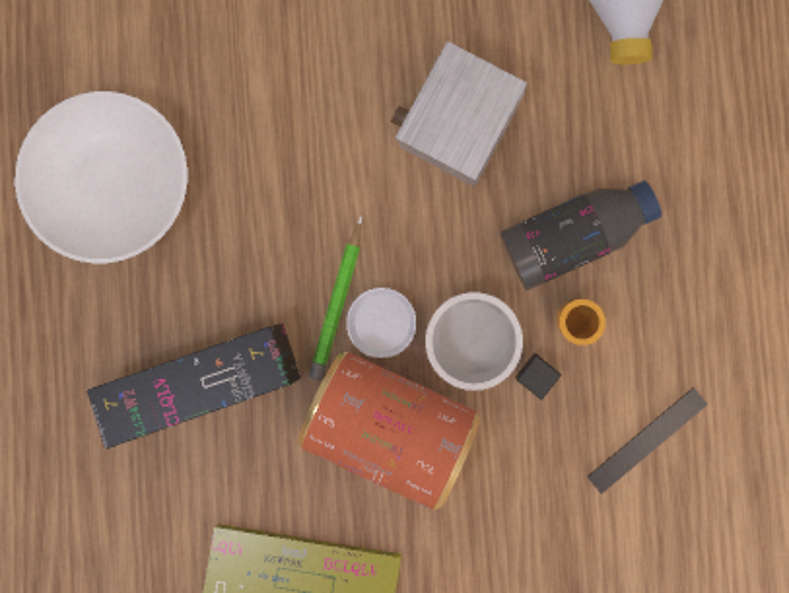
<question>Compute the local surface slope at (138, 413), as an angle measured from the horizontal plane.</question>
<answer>roughly 0 deg</answer>
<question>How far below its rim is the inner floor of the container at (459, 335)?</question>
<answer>roughly 3.8 cm</answer>
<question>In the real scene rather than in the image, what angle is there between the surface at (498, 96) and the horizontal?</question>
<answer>roughly 0 deg</answer>
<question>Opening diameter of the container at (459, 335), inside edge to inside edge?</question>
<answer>roughly 5.9 cm</answer>
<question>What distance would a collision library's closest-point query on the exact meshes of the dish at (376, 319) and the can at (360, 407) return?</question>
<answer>roughly 0.8 cm</answer>
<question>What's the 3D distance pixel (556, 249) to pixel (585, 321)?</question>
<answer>roughly 7.3 cm</answer>
